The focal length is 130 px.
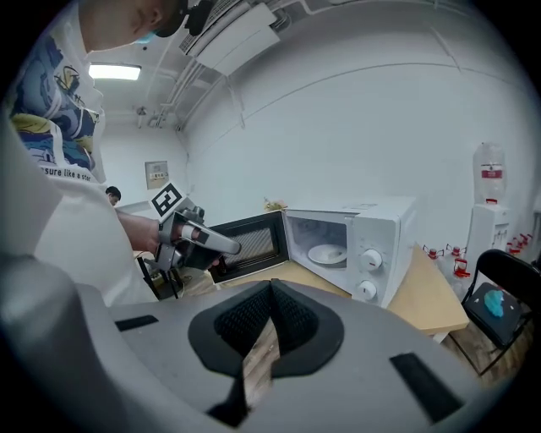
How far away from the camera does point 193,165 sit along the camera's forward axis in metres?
2.272

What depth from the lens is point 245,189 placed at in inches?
63.08

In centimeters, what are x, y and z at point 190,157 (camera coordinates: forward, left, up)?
(230.1, 170.5, 123.6)

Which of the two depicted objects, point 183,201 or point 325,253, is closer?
point 183,201

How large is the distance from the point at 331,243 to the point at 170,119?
11.154ft

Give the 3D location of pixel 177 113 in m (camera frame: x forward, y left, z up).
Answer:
(1.736, 1.828, 1.990)

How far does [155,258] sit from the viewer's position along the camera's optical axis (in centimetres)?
18.2

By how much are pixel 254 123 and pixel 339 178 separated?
3.832 feet

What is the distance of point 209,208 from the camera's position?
219.8 cm

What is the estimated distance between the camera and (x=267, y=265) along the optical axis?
535mm

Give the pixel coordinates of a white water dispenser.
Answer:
[486,211]

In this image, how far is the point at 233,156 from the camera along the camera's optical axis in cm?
161.2

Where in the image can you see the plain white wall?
(380, 128)

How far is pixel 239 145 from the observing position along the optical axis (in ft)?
4.980

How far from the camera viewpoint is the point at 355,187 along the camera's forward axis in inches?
36.53

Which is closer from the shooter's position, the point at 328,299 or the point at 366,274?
the point at 328,299

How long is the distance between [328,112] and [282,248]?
1196 mm

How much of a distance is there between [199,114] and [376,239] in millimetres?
3050

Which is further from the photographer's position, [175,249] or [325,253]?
[325,253]
